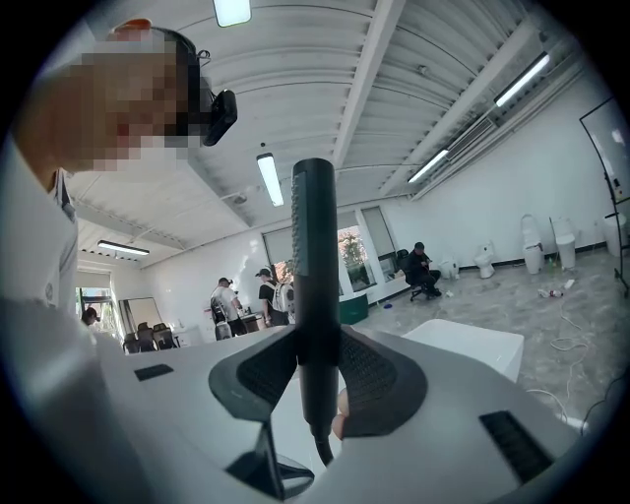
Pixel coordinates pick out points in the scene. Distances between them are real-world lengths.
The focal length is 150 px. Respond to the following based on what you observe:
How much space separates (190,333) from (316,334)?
173.10 inches

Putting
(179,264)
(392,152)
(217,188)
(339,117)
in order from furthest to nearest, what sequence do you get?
(179,264) → (392,152) → (217,188) → (339,117)

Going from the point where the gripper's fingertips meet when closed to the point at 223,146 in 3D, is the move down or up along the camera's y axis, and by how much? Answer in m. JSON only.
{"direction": "up", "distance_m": 1.306}

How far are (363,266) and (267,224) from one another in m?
2.73

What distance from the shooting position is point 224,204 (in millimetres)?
2125

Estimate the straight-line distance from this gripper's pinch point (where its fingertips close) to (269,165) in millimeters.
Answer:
1886

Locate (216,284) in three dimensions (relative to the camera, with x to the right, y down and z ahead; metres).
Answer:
(-2.501, 0.775, 3.208)

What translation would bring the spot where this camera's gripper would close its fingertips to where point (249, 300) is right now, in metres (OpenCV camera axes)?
(-1.595, 1.059, 3.128)

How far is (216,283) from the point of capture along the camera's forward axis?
3212 millimetres

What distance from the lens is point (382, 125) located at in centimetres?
163.6

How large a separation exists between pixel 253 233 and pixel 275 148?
2.29 meters

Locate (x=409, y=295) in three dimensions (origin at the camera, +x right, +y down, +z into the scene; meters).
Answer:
(2.280, 1.055, 3.297)

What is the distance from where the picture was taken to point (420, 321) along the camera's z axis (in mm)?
2023

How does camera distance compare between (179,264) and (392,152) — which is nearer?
(392,152)

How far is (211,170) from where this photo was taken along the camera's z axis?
5.219 feet

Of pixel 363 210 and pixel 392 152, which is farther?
pixel 363 210

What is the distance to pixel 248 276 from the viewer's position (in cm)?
334.6

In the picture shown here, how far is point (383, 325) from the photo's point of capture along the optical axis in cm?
240.2

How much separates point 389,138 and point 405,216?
271.9cm

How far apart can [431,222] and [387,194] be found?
65.66 inches

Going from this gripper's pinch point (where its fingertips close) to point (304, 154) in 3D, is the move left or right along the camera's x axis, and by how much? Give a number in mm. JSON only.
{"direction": "left", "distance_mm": 181}

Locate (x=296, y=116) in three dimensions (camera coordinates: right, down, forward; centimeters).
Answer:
(-23.1, -152.1, 129.5)

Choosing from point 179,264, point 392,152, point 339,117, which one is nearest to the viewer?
point 339,117

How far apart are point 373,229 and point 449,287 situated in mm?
2441

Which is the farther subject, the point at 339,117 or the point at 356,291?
the point at 356,291

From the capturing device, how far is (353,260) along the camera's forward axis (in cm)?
386.0

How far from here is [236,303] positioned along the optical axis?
7.758 ft
